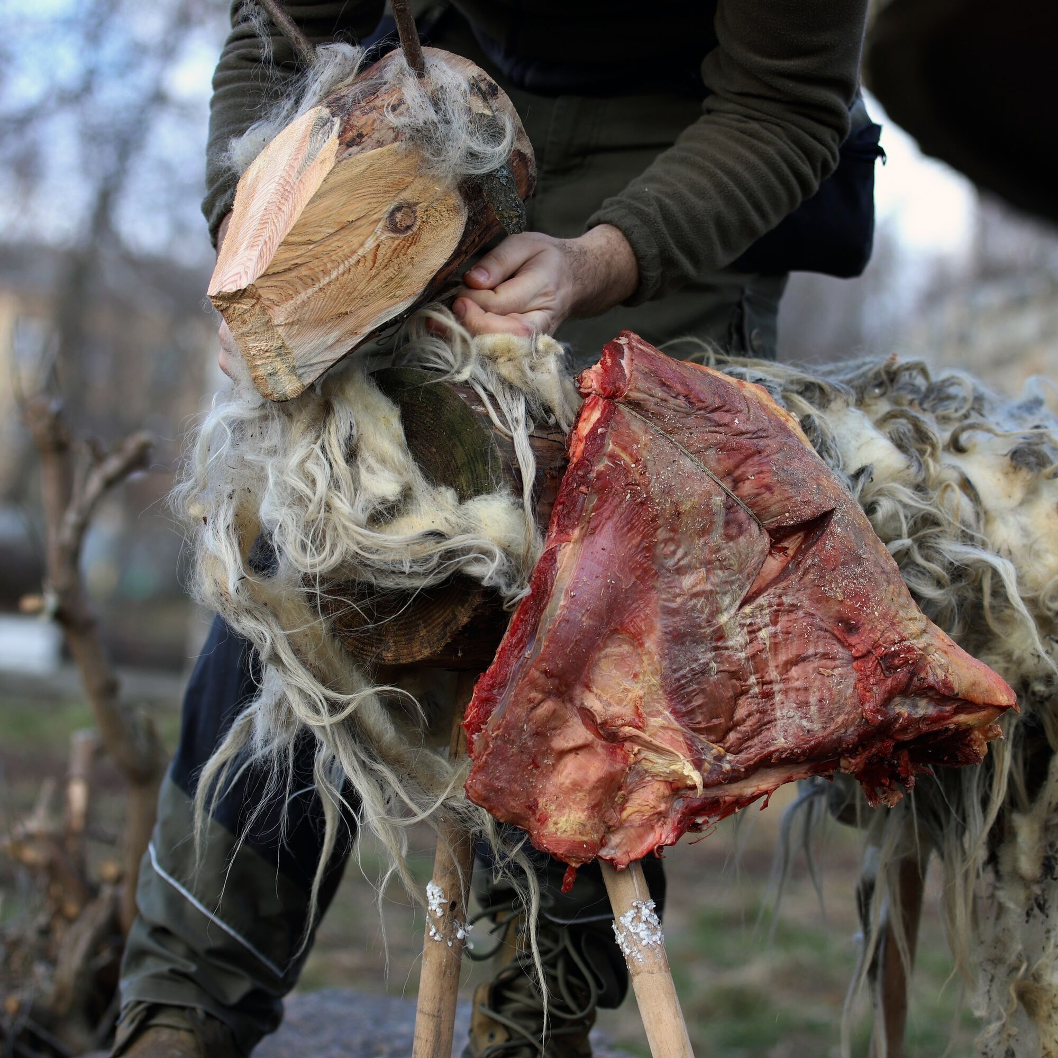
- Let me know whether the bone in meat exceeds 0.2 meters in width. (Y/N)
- Y.
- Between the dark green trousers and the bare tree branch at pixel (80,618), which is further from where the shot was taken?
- The bare tree branch.
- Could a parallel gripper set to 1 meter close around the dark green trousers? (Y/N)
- Y.
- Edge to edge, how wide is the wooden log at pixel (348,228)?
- 0.17 meters.
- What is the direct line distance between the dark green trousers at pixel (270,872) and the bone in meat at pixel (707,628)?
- 0.58 meters.
